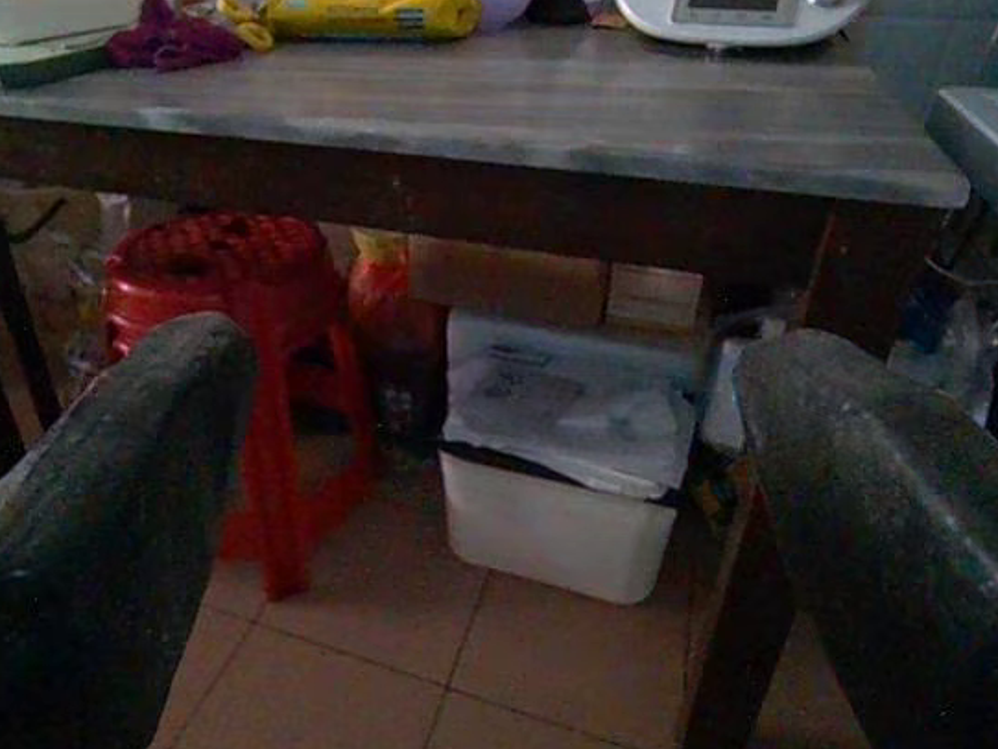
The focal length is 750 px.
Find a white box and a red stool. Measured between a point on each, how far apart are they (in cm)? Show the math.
White box: at (580, 539), depth ≈ 97.9 cm
Red stool: at (261, 270), depth ≈ 91.8 cm
Offset in the image plane ≈ 53.2 cm
Depth offset = 97.9 − 91.8 = 6.1 cm
Total distance = √(offset in the image plane² + depth offset²) = √(53.2² + 6.1²) = 53.5 cm
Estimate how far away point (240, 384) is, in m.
0.095
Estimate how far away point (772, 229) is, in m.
0.506
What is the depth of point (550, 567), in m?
1.035
